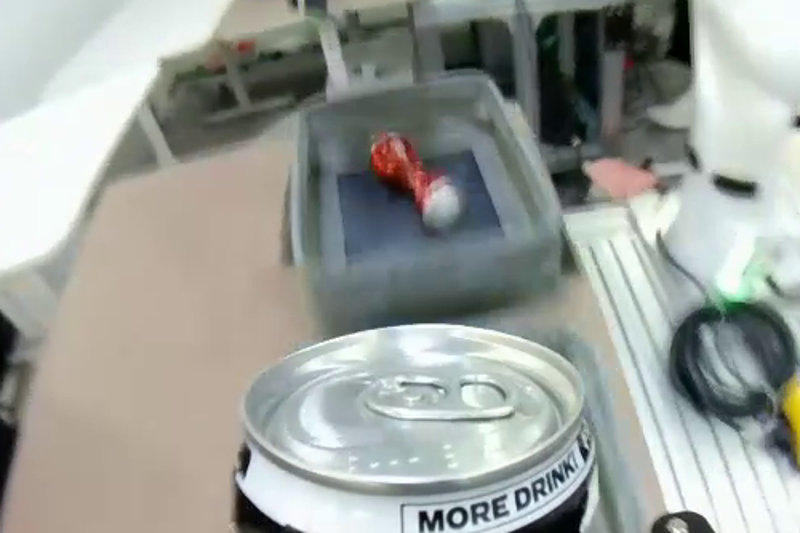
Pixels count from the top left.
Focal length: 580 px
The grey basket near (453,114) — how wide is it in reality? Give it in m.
0.232 meters
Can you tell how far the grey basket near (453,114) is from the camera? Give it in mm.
650 millimeters
